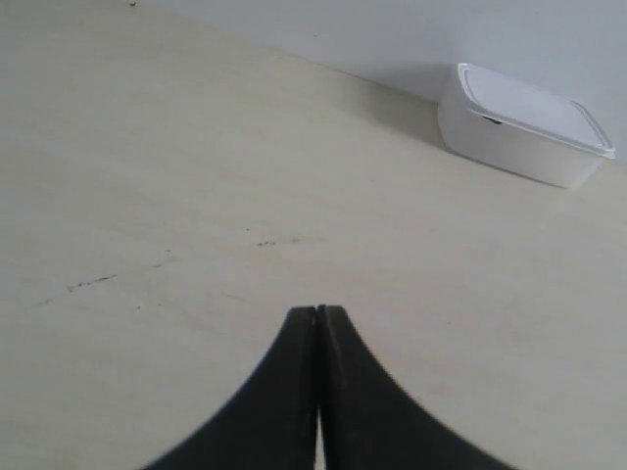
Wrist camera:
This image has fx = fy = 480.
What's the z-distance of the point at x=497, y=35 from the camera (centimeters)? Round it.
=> The depth is 59 centimeters.
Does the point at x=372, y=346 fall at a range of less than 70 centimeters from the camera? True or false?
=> True
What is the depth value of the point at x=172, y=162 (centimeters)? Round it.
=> Maybe 41 centimeters.
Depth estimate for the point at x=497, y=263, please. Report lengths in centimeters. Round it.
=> Looks like 43 centimeters.
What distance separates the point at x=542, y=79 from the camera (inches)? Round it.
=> 24 inches from the camera.
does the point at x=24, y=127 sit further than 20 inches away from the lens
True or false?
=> False
